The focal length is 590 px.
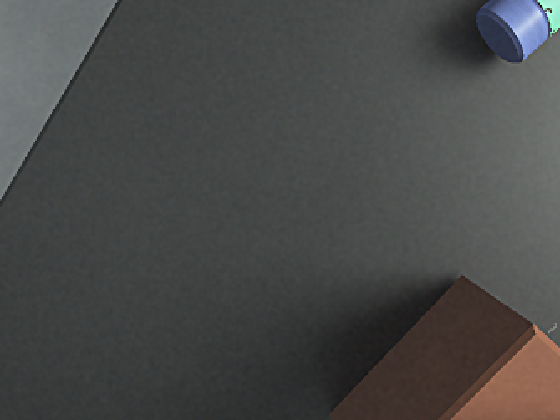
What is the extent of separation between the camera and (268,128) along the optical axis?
0.172m

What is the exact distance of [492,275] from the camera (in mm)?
171

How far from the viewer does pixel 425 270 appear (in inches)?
6.77

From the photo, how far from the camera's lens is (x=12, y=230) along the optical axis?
6.97 inches

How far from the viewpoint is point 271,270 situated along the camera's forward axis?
0.174 metres

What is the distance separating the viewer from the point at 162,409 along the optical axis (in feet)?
0.585

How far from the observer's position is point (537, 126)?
168 millimetres
